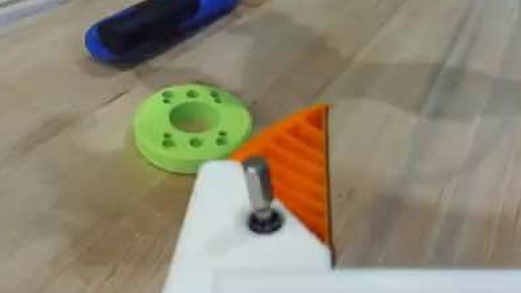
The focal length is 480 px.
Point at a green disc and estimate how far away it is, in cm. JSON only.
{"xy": [191, 118], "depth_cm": 39.7}
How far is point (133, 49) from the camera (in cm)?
45.9
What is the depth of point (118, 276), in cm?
28.4
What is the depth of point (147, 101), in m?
0.38
